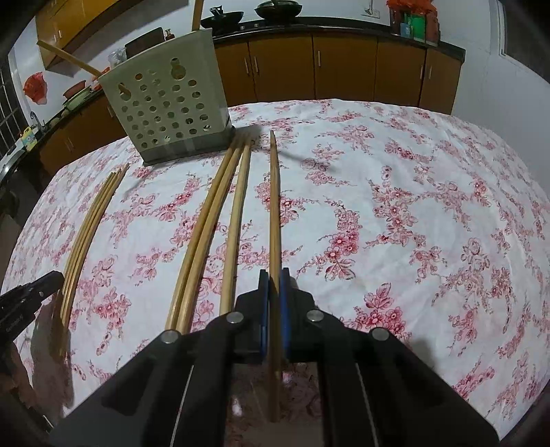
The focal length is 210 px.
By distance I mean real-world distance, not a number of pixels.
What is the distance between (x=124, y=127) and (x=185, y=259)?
0.632ft

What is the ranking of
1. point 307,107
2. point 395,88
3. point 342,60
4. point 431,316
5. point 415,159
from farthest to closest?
1. point 395,88
2. point 342,60
3. point 307,107
4. point 415,159
5. point 431,316

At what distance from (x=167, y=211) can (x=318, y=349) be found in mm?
175

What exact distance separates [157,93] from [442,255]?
30.1 cm

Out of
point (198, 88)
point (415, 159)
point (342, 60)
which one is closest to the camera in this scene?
point (198, 88)

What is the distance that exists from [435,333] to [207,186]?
0.225 m

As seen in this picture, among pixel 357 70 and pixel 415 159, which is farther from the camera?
pixel 357 70

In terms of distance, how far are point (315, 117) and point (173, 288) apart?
26.9 cm

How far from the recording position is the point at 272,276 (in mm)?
130

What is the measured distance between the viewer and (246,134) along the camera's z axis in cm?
25.0

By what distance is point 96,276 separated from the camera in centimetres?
14.5

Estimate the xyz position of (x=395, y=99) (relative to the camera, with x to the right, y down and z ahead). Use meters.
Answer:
(0.859, -0.879, 1.119)

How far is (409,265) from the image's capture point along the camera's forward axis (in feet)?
0.405

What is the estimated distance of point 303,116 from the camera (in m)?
0.269

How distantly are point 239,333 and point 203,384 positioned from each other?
0.027 m

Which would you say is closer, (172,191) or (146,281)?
(146,281)

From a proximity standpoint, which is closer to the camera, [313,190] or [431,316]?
[431,316]

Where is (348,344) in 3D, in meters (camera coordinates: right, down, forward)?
(0.026, 0.042, 0.062)

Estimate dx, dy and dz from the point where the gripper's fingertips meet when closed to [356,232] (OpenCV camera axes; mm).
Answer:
(59, -31, 17)

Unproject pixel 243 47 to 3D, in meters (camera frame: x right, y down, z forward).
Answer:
(-0.177, -1.046, 0.913)

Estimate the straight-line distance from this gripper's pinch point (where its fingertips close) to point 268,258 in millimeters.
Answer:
20

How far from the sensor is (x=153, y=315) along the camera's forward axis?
4.84 inches

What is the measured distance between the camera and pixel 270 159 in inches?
8.23

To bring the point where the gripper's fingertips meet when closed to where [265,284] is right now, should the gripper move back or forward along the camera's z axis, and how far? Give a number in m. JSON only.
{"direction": "back", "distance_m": 0.023}

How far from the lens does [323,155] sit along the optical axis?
0.683 feet

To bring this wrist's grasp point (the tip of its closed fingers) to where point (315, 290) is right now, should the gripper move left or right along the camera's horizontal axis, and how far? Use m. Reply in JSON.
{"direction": "right", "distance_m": 0.025}

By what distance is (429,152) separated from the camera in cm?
20.3
